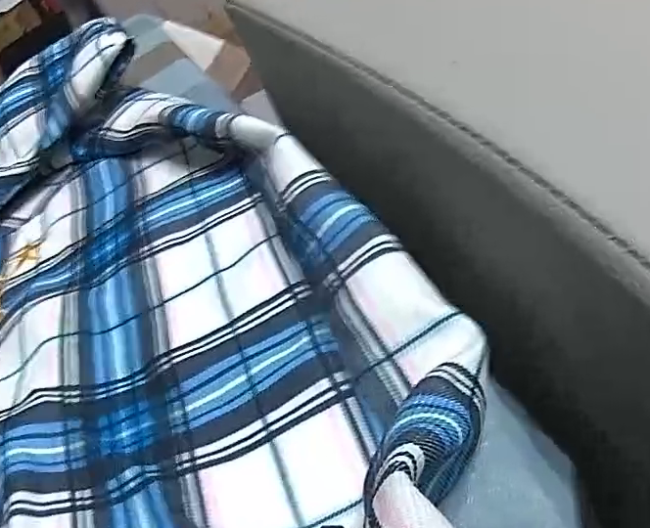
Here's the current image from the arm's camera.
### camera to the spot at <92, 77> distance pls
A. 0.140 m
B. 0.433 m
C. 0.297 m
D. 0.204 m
C. 0.297 m

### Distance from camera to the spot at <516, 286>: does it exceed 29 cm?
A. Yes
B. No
B. No

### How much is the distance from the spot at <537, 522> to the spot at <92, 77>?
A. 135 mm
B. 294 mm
B. 294 mm

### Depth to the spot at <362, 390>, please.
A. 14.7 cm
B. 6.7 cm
A. 14.7 cm

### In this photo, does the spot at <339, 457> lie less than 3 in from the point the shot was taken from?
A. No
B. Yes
A. No

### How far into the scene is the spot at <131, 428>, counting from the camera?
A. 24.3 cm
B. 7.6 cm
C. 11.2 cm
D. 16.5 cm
D. 16.5 cm

